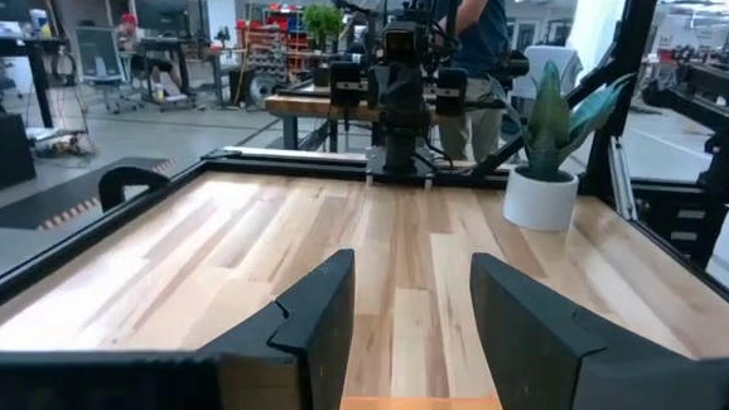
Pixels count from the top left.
Taking depth into account, the spot at x=305, y=100 and the spot at x=140, y=73 are 426 centimeters apart.
The estimated depth of the spot at x=608, y=102 from the camera is 55 centimeters.
Out of the spot at x=270, y=281 and the spot at x=264, y=71, the one further from the camera is the spot at x=264, y=71.
Weighing the spot at x=569, y=77 against the spot at x=140, y=73 for camera distance, the nearer is the spot at x=569, y=77.
Relative to the camera, the spot at x=268, y=128 sits at a depth of 428 centimeters.
By my estimate, the spot at x=305, y=100 is 168 centimeters from the camera.
The estimated distance from the spot at x=268, y=128 to the spot at x=608, y=102 is 402 centimeters.
A straight line from the spot at x=264, y=71 to the spot at x=569, y=77 would be 312 centimeters long.
